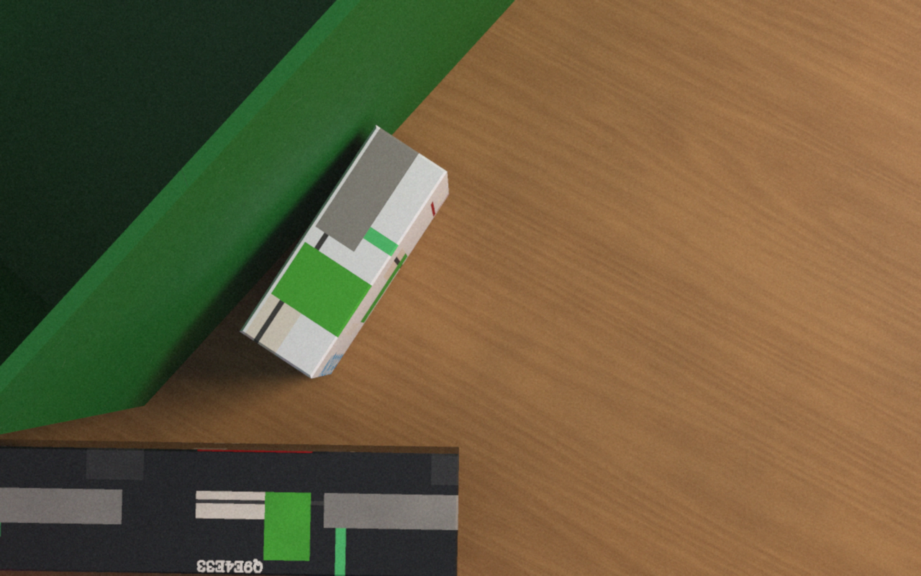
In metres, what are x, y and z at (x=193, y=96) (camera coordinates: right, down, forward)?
(-0.104, -0.075, 0.585)

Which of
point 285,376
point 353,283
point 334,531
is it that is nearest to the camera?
point 353,283

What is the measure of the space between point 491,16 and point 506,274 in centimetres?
9.9

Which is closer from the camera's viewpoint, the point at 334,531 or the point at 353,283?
the point at 353,283

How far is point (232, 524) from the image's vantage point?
544 millimetres

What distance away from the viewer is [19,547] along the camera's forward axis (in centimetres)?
54.3

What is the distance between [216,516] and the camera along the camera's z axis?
544mm

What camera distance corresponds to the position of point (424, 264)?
58.5 cm

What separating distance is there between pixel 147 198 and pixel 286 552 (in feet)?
0.488

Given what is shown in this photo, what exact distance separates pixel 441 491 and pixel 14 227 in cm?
19.7

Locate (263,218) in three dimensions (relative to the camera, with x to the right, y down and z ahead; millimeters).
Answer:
(-64, -23, 487)

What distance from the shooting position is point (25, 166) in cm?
58.4

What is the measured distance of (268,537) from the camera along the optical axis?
54.4 centimetres

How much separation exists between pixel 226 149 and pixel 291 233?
0.637 ft

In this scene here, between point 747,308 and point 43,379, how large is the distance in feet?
0.961

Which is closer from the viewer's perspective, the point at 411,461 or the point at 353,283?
the point at 353,283

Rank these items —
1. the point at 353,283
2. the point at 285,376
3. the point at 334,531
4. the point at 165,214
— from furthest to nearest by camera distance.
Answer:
1. the point at 285,376
2. the point at 334,531
3. the point at 353,283
4. the point at 165,214

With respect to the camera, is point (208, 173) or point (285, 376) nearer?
point (208, 173)

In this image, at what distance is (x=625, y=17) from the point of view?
589 mm

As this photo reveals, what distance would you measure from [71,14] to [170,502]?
19.5 cm

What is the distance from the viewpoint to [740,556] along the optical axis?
1.906ft

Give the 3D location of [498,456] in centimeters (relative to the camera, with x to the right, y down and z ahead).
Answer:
(1.5, 6.6, 58.2)

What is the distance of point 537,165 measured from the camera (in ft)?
1.925
